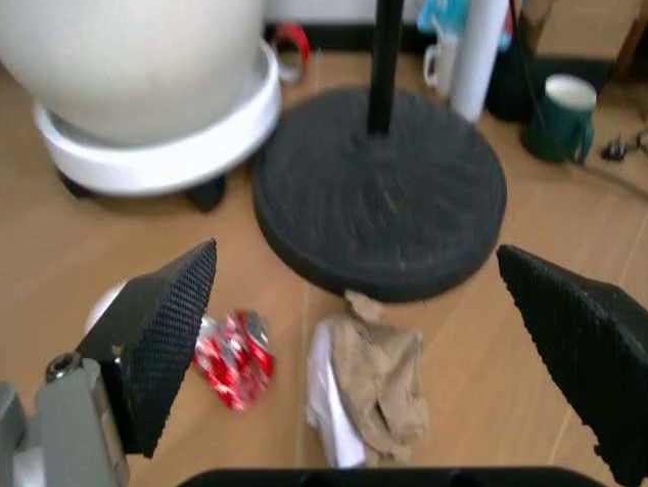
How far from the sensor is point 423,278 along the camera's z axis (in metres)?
0.431

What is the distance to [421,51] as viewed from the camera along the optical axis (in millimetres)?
883

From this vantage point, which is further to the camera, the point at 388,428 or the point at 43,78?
the point at 43,78

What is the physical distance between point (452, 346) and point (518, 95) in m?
0.462

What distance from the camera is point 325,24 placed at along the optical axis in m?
0.884

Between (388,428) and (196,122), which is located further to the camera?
(196,122)

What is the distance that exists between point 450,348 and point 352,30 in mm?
716

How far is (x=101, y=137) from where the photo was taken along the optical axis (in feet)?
1.574

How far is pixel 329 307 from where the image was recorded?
1.438ft

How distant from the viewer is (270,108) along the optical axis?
1.919ft

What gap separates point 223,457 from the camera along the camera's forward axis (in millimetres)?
338

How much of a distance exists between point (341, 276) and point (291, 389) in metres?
0.122

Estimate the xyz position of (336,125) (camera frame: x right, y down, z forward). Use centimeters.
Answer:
(2.2, -15.1, 56.7)

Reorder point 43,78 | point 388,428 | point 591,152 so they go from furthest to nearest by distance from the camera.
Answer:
point 591,152 → point 43,78 → point 388,428

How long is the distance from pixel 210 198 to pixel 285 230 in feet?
0.523

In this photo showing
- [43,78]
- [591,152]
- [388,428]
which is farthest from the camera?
[591,152]

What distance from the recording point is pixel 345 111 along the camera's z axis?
595 millimetres

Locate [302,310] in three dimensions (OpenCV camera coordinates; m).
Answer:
(-0.029, 0.066, 0.436)

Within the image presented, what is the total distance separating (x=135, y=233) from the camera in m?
0.515

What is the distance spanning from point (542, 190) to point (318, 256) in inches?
16.13

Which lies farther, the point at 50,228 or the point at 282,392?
the point at 50,228

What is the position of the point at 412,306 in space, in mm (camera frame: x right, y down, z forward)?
(117, 63, 438)

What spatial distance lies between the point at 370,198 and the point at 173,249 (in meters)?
0.300
